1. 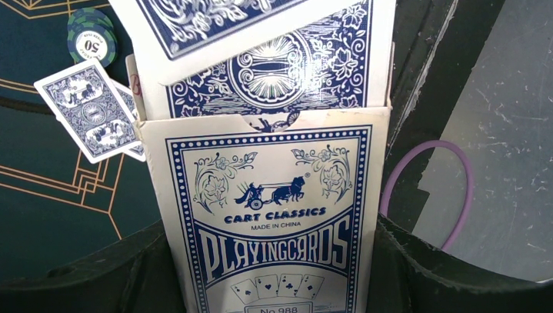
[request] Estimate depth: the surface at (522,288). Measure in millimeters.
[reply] 41
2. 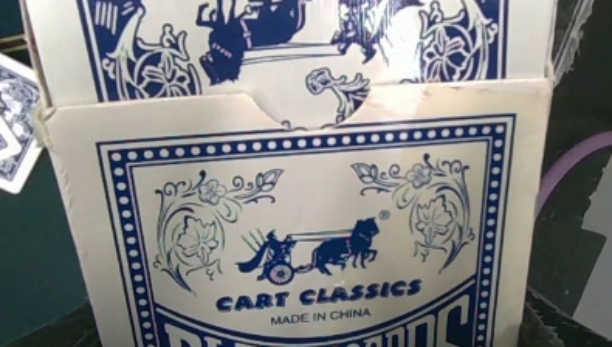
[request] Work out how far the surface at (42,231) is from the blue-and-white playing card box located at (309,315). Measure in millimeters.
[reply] 278
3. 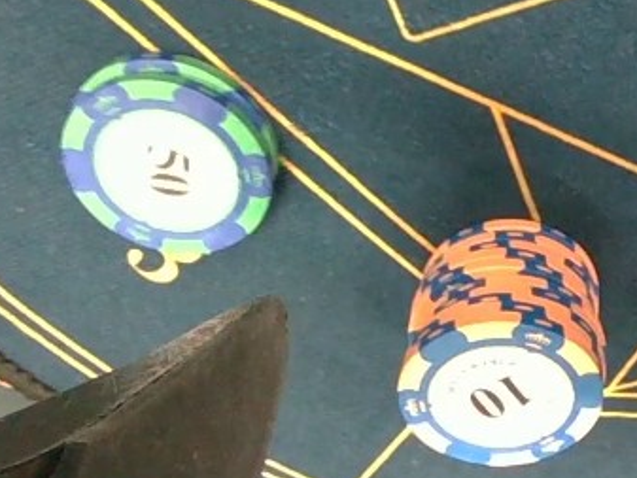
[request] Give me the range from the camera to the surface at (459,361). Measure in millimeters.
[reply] 153
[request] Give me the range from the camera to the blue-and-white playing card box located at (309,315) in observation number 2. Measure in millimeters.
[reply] 98
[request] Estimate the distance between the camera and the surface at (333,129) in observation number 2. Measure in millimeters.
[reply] 86
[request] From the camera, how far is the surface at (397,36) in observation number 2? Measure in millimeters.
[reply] 82
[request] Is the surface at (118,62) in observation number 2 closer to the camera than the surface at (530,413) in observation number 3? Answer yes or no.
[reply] Yes.
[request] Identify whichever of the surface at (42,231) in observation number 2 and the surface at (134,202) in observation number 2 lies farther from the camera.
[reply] surface at (42,231) in observation number 2
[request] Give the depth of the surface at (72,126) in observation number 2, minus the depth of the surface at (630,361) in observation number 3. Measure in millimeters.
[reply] -105
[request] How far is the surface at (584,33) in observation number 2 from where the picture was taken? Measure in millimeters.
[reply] 326
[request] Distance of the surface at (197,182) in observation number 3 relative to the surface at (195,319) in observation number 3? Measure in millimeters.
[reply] 44
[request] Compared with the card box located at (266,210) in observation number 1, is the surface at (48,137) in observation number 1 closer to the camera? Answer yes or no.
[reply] No.
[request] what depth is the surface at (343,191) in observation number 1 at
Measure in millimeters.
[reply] 95
